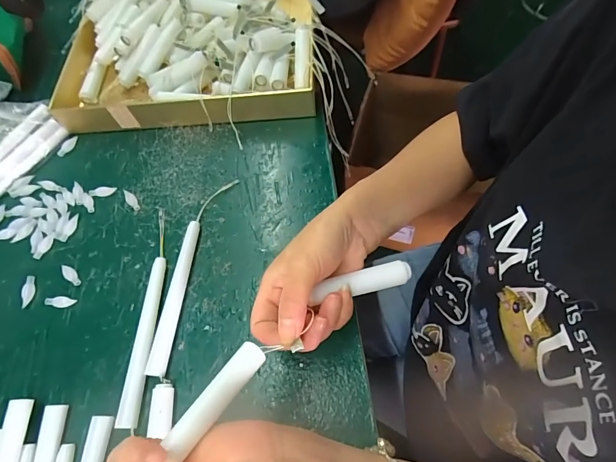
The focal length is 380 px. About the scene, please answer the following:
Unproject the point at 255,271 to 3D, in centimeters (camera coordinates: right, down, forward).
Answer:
(-5.2, 4.0, 37.3)

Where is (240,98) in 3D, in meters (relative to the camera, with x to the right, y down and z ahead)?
(-0.077, -0.151, 0.429)

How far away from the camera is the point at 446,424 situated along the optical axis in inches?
21.36

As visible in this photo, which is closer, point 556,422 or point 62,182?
point 556,422

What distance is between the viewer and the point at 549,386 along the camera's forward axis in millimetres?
235

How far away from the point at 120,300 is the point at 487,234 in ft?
1.123

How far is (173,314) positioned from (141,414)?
85 mm

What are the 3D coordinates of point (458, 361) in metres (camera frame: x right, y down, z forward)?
(0.155, 0.134, 0.388)

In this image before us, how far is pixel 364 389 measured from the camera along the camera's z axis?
0.315 meters

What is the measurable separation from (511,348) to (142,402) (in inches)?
11.87

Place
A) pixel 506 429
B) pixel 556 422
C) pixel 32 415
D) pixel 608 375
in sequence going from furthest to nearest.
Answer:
1. pixel 32 415
2. pixel 506 429
3. pixel 556 422
4. pixel 608 375

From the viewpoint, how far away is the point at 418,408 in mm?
562

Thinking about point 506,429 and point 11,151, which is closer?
point 506,429

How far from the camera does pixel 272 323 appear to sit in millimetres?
276

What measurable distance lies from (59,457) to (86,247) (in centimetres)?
19.5

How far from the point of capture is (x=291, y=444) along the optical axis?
0.664 ft

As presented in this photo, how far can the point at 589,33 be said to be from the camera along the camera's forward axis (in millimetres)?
234

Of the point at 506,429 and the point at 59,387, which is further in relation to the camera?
the point at 59,387

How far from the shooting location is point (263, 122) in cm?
45.9

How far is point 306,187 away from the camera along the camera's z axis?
0.415m

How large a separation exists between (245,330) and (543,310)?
0.781ft

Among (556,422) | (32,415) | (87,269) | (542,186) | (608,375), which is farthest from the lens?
(87,269)

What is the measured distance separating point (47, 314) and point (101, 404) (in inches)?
4.35
